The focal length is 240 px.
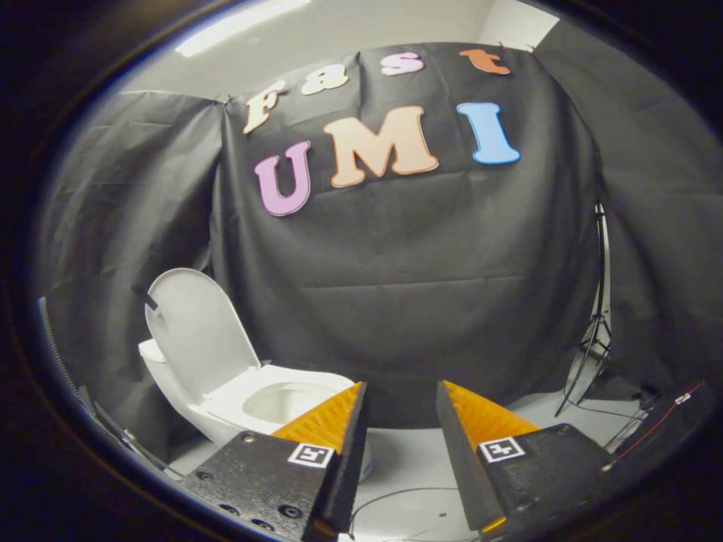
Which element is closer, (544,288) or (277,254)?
(544,288)

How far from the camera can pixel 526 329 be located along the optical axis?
2.143ft

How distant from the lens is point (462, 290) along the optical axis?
70.4 cm

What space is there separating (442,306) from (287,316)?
0.592 m

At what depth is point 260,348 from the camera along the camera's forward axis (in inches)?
39.25

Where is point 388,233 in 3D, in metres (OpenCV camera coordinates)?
(0.083, -0.137, 0.767)

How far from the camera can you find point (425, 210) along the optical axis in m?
0.725

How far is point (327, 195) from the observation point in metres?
0.825

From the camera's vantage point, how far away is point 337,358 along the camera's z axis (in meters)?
0.868

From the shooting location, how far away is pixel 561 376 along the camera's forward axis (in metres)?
0.686

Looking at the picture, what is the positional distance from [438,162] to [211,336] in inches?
39.40

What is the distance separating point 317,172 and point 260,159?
367mm

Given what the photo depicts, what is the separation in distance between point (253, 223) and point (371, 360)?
0.790 m

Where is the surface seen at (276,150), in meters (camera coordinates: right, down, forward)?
(-0.402, -0.596, 0.893)

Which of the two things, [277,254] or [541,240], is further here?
[277,254]

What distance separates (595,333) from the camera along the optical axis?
24.71 inches
